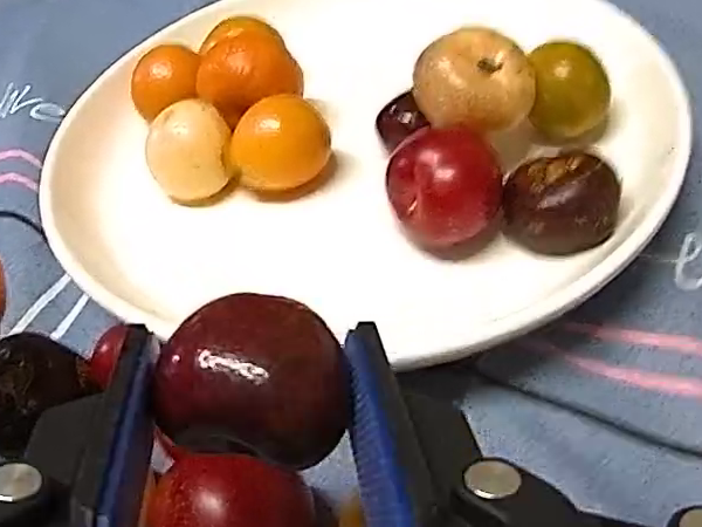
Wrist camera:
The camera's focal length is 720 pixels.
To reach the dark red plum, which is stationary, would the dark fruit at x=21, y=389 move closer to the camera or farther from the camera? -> closer
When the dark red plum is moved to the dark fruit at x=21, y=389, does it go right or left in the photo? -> left
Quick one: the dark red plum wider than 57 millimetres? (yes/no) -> no
